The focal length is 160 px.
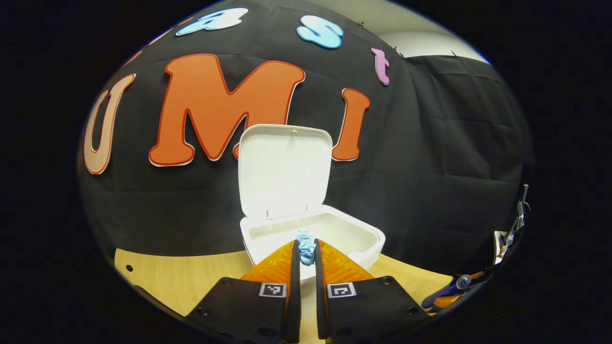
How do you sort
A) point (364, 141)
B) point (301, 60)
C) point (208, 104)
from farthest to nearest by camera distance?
point (364, 141), point (301, 60), point (208, 104)

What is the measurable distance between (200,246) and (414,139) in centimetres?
103.9

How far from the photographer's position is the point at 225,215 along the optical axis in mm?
370

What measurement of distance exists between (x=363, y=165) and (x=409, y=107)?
1.652 ft

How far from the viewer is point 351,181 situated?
58.5 centimetres

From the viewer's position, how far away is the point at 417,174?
64.2cm

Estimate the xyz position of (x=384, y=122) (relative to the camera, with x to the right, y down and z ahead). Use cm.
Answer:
(38.8, -30.2, 65.3)

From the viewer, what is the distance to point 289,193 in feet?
1.086

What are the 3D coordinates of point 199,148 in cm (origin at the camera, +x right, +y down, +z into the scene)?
(-24.4, -7.1, 28.2)

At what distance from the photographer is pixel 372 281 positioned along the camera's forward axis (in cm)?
6.1

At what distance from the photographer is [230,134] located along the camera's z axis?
31.3 cm

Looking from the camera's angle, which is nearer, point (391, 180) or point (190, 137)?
point (190, 137)

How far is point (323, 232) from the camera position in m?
0.333

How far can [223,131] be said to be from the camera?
297mm

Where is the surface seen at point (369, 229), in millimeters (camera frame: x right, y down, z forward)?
(110, 106, 237)

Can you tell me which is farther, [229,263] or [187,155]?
[229,263]

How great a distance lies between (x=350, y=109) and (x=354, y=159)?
0.220 metres

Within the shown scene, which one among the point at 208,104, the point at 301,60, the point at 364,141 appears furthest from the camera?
the point at 364,141

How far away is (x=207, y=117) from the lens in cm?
26.0

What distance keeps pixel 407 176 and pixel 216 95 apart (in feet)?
2.752

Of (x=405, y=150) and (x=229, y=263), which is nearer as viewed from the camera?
(x=229, y=263)

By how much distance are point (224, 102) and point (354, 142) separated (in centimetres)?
46.6

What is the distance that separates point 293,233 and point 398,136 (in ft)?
2.302
